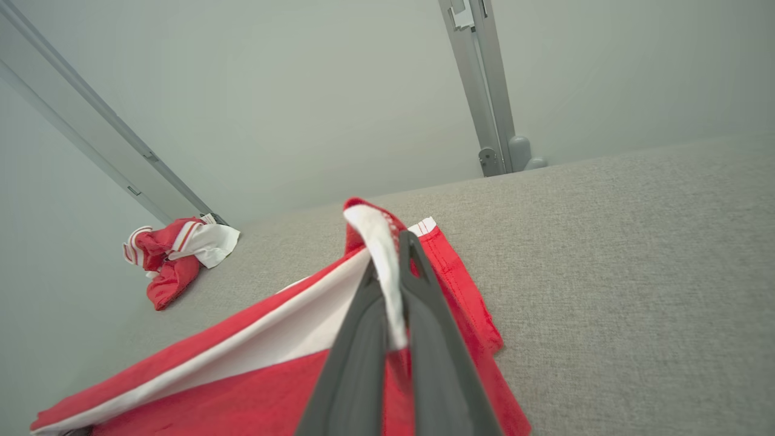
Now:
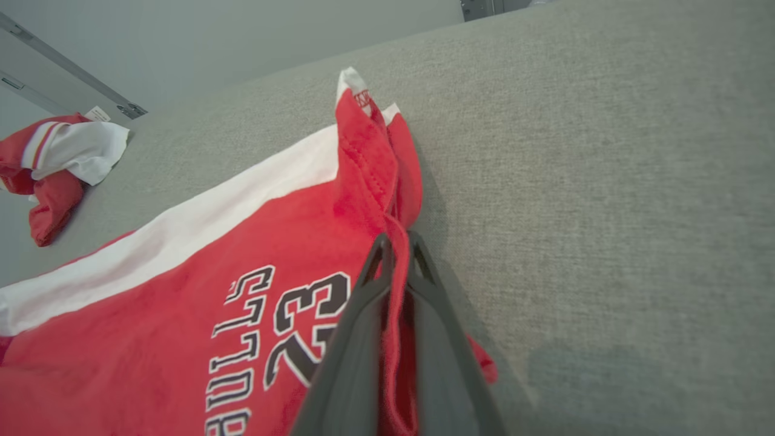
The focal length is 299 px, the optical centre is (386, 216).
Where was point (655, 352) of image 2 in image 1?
[593, 347]
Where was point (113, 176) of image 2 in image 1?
[227, 262]
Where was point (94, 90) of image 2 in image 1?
[189, 201]
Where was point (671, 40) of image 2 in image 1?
[598, 195]
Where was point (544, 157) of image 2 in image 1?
[531, 253]
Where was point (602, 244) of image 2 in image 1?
[563, 296]
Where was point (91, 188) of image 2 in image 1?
[206, 270]
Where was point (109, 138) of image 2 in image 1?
[224, 236]
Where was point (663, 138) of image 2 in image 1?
[593, 244]
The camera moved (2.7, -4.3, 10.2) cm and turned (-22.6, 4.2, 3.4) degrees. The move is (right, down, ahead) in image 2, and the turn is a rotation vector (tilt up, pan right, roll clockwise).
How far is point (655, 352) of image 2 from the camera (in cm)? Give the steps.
In image 1: (593, 347)
Lens distortion: too large to triangulate
Estimated depth ≈ 8.4 cm
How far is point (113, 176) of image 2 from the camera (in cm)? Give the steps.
In image 1: (227, 262)
Lens distortion: too large to triangulate
Estimated depth ≈ 30.5 cm
